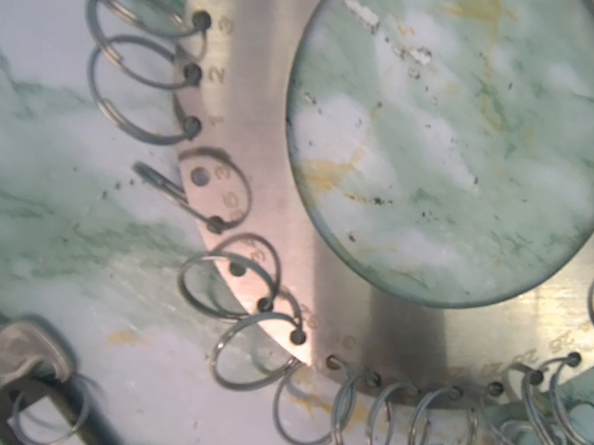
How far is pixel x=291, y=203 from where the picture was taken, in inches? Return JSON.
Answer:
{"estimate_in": 4.6}
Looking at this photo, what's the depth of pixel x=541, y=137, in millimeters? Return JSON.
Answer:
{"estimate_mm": 102}
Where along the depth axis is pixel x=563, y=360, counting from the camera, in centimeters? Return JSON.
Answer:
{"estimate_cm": 10.2}
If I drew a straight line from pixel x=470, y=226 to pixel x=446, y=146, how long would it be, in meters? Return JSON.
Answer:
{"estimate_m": 0.021}
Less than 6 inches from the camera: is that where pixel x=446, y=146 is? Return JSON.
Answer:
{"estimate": true}
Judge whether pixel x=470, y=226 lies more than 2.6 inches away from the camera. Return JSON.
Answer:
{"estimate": true}
